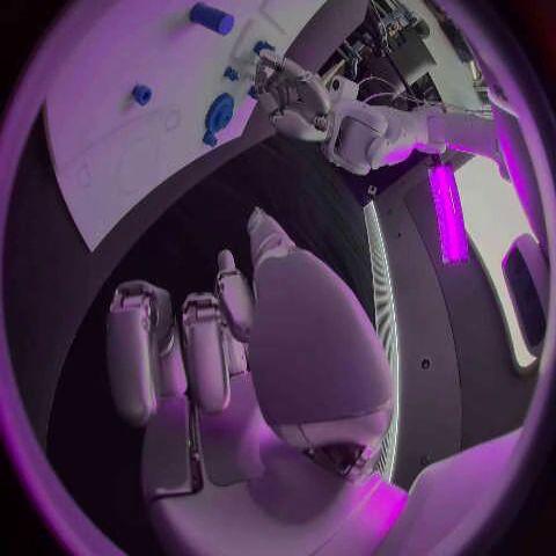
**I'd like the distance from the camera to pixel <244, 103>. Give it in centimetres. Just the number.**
24.3

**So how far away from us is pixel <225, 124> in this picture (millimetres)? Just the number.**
215

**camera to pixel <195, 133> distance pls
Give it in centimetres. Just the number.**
18.9

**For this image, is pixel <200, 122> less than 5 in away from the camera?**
No

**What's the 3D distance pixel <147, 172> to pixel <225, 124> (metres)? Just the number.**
0.147

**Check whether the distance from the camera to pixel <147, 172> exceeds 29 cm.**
No

